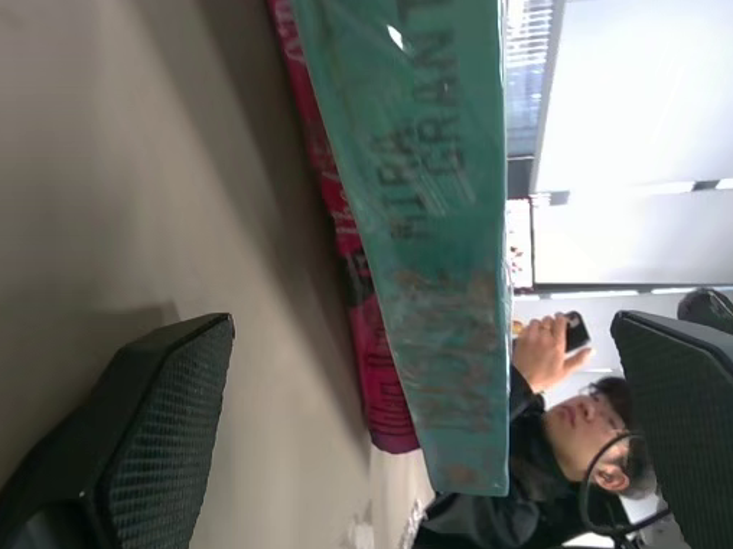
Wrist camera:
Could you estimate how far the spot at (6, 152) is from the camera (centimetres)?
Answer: The depth is 6.4 centimetres.
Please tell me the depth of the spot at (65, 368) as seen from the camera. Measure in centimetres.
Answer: It's roughly 7.1 centimetres from the lens.
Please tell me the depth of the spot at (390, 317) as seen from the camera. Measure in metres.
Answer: Estimated at 0.153 metres.
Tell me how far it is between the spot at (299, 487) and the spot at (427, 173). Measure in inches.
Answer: ~3.7 inches
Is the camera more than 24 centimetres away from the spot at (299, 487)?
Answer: nope
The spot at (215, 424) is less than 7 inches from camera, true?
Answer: yep
